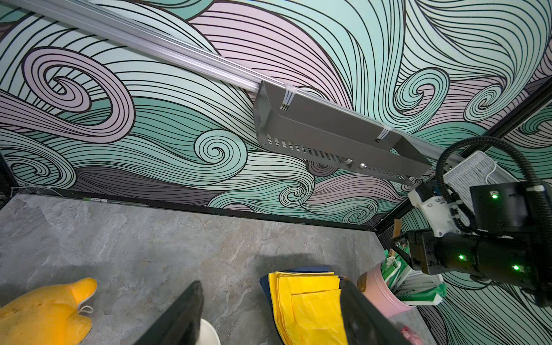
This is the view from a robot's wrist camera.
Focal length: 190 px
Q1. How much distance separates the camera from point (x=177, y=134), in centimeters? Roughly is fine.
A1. Approx. 46cm.

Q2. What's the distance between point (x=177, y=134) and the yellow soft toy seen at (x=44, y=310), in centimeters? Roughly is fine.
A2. Approx. 35cm.

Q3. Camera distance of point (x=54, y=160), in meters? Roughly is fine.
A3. Approx. 0.44m.

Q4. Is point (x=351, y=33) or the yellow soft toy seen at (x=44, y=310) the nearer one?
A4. The yellow soft toy seen at (x=44, y=310).

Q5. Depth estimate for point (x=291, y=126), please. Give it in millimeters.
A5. Approx. 302mm.

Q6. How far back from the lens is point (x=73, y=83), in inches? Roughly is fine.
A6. Approx. 14in.

